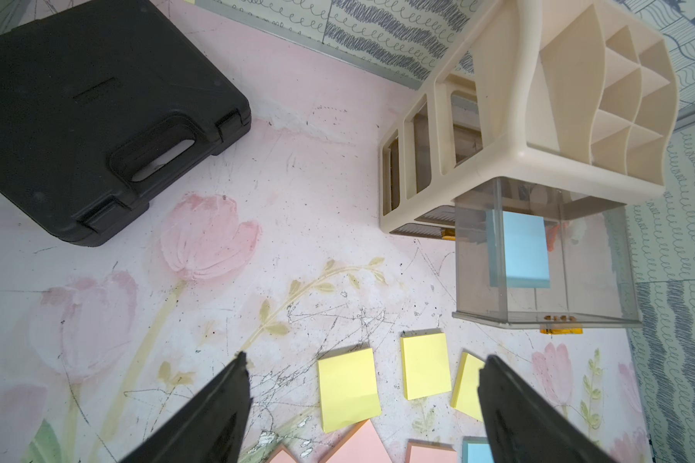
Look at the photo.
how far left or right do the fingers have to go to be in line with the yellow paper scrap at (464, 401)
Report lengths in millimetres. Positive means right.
151
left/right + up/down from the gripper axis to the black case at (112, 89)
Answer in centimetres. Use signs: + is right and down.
(-26.6, -8.5)
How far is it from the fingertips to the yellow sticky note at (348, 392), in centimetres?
28.9
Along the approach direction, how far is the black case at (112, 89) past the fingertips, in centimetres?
24.2
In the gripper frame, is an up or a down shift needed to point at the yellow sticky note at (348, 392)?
down
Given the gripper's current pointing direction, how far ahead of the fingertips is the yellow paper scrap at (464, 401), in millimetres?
177
